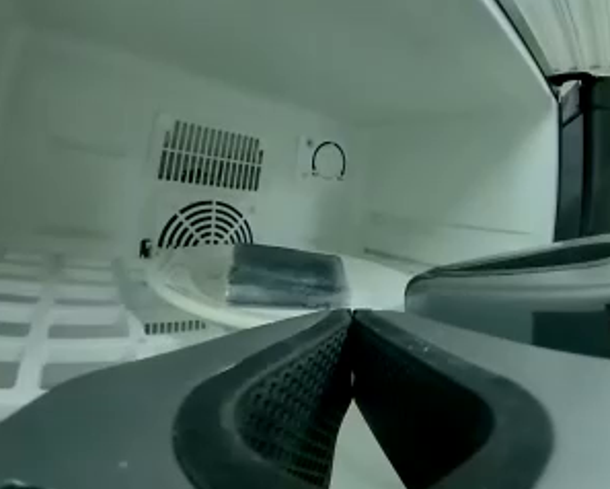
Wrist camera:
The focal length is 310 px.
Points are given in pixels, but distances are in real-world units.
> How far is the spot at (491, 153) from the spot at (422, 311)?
It's about 20.7cm.
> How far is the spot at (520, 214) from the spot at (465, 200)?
It's about 5.4cm.
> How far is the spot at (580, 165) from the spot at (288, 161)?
It's about 27.3cm.
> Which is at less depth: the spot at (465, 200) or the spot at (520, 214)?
The spot at (520, 214) is closer.
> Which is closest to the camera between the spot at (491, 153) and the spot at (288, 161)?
The spot at (491, 153), it seems.
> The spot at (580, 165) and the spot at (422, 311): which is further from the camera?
I think the spot at (580, 165).
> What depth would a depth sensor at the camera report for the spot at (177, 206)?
Close to 24.6cm.
